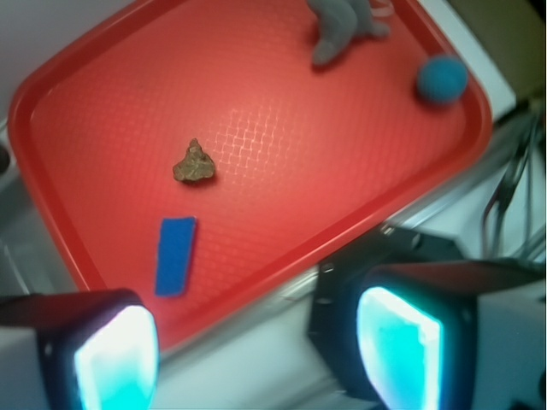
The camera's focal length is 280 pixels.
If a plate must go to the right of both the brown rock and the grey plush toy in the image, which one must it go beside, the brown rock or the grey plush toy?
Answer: The grey plush toy
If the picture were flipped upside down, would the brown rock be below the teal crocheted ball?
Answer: No
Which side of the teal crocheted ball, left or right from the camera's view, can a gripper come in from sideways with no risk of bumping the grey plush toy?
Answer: Right
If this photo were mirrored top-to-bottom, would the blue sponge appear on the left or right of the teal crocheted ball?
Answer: Left
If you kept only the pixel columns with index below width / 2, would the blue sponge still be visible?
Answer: Yes
